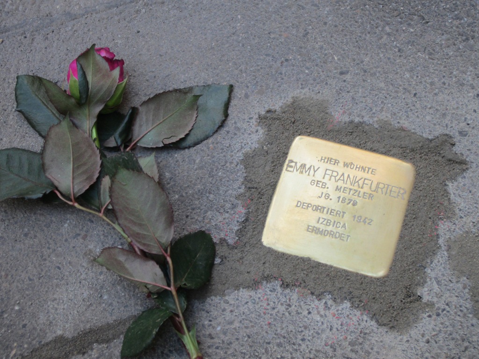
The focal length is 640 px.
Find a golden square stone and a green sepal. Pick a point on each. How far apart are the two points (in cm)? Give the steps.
Golden square stone: pixel (340, 206), depth ≈ 45.9 cm
Green sepal: pixel (82, 85), depth ≈ 44.8 cm
Offset in the image plane ≈ 20.1 cm
Depth offset = 45.9 - 44.8 = 1.1 cm
Total distance = sqrt(offset in the image plane^2 + depth offset^2) = sqrt(20.1^2 + 1.1^2) = 20.1 cm
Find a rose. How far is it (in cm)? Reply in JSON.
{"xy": [112, 67], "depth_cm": 46.7}
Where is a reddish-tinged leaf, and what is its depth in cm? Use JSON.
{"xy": [142, 210], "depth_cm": 42.2}
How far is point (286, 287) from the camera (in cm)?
45.7
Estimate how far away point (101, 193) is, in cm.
44.9
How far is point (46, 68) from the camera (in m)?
0.517
